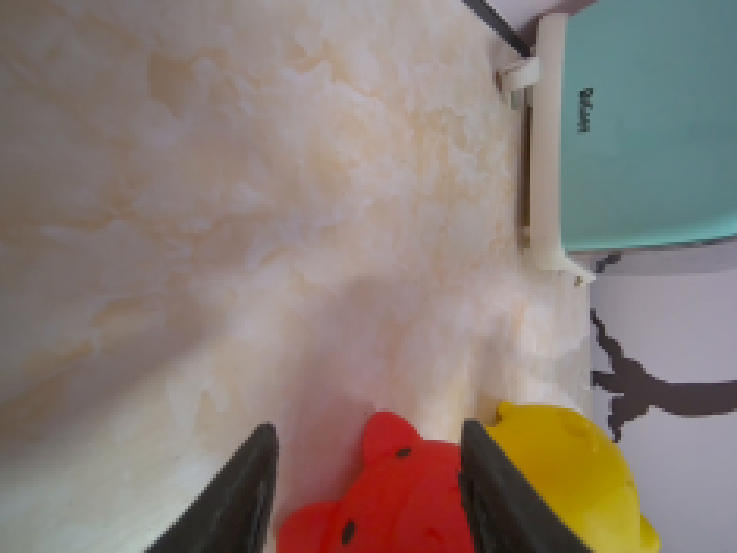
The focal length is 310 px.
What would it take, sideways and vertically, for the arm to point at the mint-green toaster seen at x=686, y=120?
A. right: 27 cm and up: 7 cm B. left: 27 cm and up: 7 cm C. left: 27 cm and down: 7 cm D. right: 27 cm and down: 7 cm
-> A
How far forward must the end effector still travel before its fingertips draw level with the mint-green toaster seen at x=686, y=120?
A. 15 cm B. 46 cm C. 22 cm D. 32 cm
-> C
